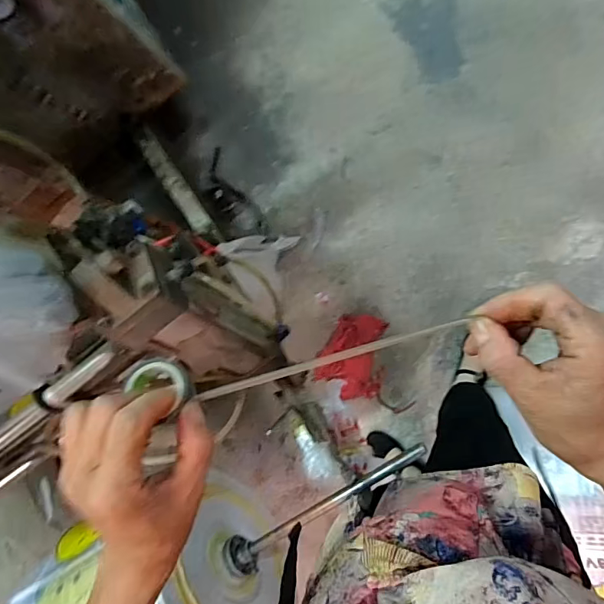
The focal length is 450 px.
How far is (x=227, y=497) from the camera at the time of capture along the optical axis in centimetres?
98.8

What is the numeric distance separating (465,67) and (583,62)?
1.019ft

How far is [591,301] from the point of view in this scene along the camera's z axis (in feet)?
3.91

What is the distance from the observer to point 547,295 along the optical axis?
0.23 meters

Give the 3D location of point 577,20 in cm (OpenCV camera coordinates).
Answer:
(74.1, -73.4, 121.8)

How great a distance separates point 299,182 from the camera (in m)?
1.39

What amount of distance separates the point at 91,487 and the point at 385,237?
1178 millimetres

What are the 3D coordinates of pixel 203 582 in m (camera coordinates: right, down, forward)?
(-0.190, 0.559, 0.852)

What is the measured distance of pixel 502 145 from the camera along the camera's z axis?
126.2 centimetres

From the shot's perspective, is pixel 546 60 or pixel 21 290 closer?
pixel 21 290

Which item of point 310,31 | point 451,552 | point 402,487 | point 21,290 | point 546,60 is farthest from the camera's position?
point 310,31

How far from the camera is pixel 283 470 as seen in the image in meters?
1.43

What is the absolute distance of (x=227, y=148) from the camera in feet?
4.82

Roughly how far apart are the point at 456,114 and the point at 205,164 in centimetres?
74.8

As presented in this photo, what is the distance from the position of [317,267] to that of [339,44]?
2.023ft

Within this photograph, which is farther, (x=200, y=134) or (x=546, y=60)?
(x=200, y=134)

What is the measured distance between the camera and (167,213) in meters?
1.57

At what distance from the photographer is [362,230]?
1354 mm

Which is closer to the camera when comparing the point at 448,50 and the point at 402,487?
the point at 402,487

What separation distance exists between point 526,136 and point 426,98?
31.7 centimetres

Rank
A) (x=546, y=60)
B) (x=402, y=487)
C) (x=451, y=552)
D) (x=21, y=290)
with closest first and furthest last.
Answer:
(x=451, y=552) < (x=21, y=290) < (x=402, y=487) < (x=546, y=60)

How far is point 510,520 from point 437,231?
3.267ft

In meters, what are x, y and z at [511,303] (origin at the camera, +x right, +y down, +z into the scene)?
(0.118, 0.002, 0.238)
